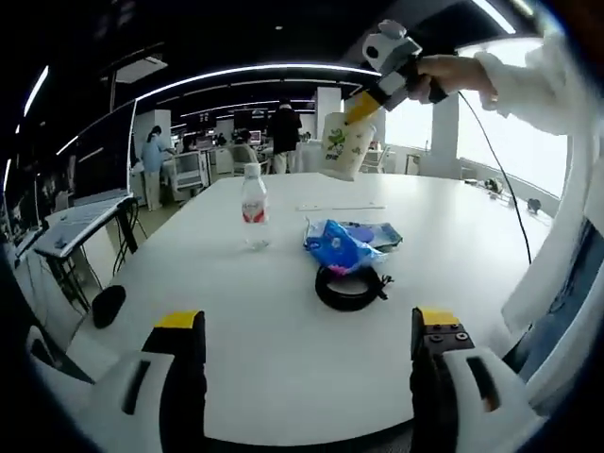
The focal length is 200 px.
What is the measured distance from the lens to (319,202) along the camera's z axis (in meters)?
0.679

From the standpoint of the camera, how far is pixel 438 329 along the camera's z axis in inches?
2.87

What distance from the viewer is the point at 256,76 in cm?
405.6

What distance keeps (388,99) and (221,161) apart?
5.509 m

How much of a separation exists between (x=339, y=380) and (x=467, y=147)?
3003mm

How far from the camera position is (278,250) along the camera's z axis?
410mm

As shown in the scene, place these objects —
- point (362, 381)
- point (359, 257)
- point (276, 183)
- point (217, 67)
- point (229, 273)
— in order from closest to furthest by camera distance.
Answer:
point (362, 381), point (359, 257), point (229, 273), point (276, 183), point (217, 67)

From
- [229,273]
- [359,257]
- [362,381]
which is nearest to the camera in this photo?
[362,381]

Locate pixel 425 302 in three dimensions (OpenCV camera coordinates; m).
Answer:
(0.186, 0.124, 0.259)

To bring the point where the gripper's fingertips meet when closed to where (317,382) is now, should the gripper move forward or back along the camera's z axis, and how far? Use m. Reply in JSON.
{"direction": "forward", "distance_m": 0.040}

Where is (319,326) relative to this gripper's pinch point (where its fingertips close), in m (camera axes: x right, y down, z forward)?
(0.018, 0.085, 0.115)

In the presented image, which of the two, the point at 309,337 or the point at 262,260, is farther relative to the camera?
the point at 262,260

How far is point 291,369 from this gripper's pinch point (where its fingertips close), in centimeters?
12.7

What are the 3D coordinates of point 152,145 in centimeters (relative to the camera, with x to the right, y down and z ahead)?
(-263.8, -132.9, 240.8)

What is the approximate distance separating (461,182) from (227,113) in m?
6.176

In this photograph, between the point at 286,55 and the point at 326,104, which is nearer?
the point at 286,55

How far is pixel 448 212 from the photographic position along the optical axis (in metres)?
0.603

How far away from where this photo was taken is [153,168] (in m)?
2.567

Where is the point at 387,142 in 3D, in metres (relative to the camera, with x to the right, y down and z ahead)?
(1.827, -1.890, 4.046)

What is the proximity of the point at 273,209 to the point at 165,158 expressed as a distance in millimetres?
3406

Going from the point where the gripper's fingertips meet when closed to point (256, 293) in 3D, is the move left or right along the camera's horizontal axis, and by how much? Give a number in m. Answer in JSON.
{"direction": "left", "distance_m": 0.079}

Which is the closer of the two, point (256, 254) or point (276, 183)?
point (256, 254)

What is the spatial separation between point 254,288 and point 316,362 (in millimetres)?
162

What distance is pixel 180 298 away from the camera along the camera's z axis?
0.267 meters

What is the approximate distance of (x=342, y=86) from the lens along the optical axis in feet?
16.492

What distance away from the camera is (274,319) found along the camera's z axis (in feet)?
0.819

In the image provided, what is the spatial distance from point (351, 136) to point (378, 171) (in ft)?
9.264
